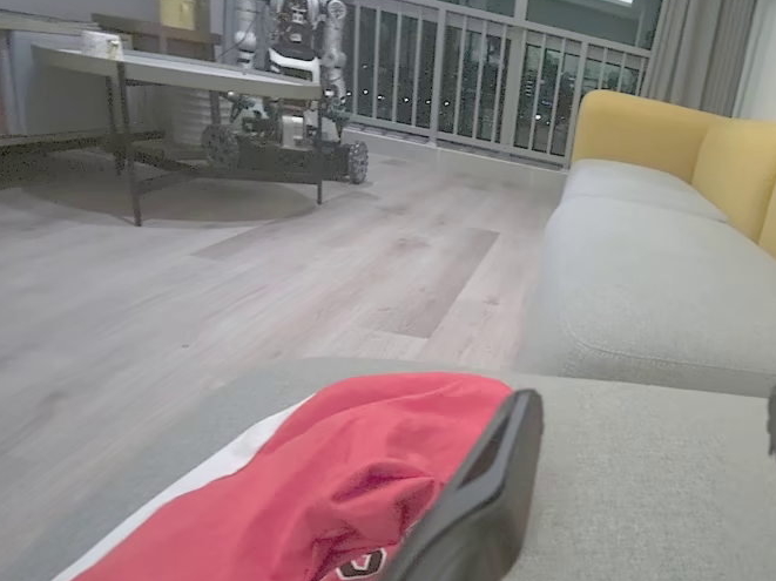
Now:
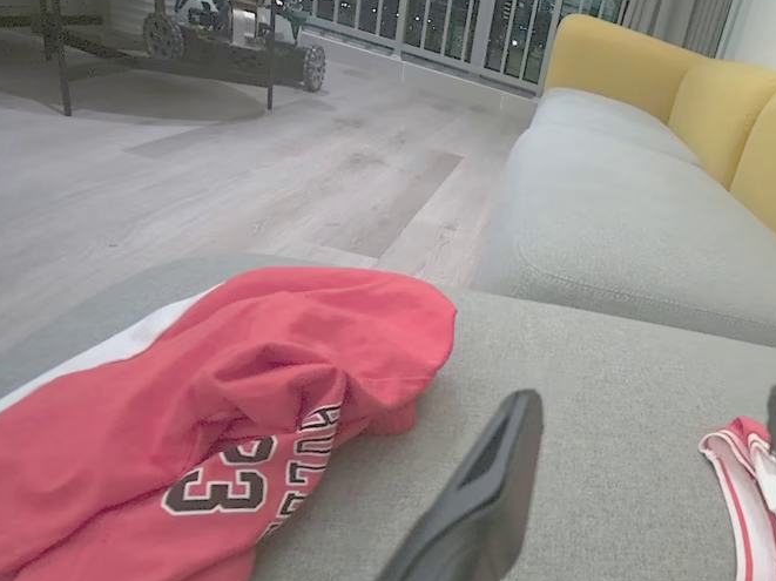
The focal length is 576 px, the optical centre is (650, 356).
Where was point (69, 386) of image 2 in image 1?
[188, 507]
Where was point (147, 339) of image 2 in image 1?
[248, 454]
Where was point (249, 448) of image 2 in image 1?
[362, 563]
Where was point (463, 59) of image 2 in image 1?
[493, 140]
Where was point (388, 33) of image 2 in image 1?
[423, 123]
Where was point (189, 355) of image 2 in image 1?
[298, 474]
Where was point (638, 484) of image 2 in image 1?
[711, 564]
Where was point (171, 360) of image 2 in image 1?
[283, 481]
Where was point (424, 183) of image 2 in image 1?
[465, 261]
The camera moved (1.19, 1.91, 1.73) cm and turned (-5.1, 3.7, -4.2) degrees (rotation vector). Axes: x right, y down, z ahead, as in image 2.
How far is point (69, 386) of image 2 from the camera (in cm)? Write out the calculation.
Same point in image 1: (188, 507)
Lens distortion: too large to triangulate
Depth by eye ≈ 23.3 cm
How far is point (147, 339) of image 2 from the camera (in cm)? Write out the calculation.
Same point in image 1: (248, 454)
Lens distortion: too large to triangulate
Depth by eye ≈ 29.7 cm
